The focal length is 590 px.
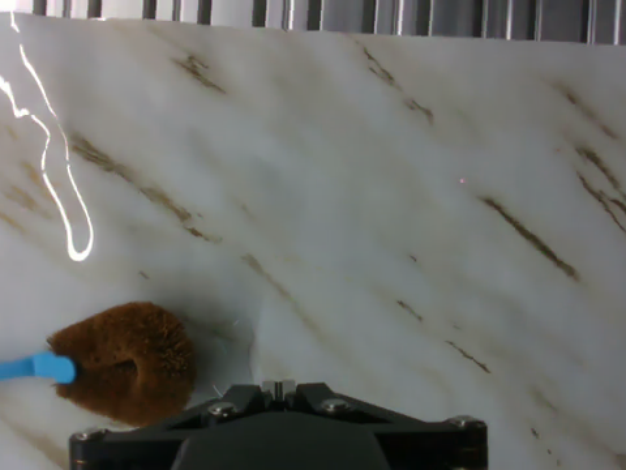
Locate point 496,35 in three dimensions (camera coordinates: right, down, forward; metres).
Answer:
(0.132, -0.143, 0.431)

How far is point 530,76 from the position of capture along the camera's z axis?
1.413ft

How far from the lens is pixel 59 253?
0.412 meters

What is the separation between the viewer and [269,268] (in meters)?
0.419

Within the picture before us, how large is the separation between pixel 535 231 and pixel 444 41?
15.1 centimetres

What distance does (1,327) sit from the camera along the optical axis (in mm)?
409

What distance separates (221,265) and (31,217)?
0.138 metres

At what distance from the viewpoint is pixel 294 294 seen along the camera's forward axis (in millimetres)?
419

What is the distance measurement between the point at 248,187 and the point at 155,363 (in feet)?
0.449

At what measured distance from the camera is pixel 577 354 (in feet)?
1.404

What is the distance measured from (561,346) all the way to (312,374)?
0.582ft

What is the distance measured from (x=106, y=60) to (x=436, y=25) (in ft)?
0.781

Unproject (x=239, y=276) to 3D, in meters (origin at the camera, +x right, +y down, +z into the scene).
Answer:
(-0.053, 0.029, 0.418)

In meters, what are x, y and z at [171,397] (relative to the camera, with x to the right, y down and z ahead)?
(-0.089, 0.102, 0.368)

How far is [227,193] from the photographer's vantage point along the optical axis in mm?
418

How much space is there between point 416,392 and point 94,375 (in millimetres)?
220

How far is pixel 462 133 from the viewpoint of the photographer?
1.403 ft

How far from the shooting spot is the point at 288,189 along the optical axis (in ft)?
1.380
